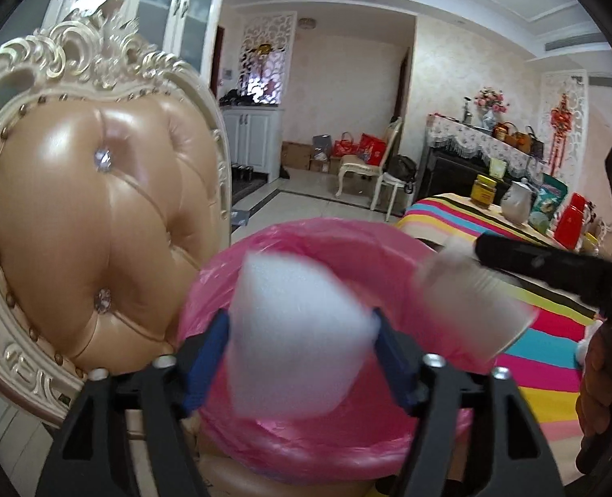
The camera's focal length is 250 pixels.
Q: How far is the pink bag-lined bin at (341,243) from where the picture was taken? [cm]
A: 24.8 cm
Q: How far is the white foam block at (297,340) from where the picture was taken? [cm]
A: 10.7 cm
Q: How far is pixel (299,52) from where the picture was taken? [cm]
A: 306.6 cm
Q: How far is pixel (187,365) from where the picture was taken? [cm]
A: 6.9 cm
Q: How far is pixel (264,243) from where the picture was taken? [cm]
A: 22.5 cm
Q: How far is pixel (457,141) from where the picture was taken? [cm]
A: 193.4 cm
